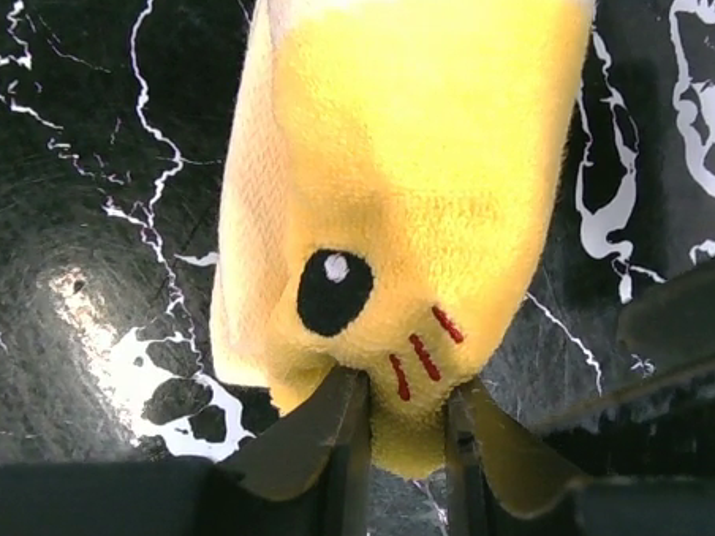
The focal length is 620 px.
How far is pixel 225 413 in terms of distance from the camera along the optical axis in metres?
0.164

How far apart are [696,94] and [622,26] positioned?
0.031 m

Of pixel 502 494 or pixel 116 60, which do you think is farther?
pixel 116 60

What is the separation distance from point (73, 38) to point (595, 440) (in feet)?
0.452

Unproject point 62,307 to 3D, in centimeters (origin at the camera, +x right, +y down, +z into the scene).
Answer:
(-7.0, 1.0, 15.4)

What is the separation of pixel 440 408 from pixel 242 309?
0.049 meters

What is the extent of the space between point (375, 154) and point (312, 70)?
0.017m

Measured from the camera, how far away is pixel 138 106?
0.150 m

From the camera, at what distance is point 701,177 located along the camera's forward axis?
176 mm

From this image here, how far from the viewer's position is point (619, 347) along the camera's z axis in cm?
18.0

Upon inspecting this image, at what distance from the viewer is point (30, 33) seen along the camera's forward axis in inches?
5.68

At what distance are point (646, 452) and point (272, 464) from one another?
0.176ft

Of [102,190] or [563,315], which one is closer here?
[102,190]

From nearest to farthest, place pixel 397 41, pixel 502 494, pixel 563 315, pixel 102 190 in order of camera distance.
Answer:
1. pixel 502 494
2. pixel 397 41
3. pixel 102 190
4. pixel 563 315

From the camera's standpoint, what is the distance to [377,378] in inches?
4.77

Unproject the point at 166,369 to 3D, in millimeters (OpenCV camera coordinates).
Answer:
(-48, 26, 160)

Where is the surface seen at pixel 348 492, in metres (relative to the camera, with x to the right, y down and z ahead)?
(-0.001, 0.031, 0.085)

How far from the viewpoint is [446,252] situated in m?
0.107

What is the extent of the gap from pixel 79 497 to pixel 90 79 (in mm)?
134

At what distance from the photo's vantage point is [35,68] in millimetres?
145

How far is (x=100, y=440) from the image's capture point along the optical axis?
6.31 inches

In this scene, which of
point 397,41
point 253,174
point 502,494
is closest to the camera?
point 502,494

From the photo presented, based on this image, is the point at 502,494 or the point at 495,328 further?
the point at 495,328
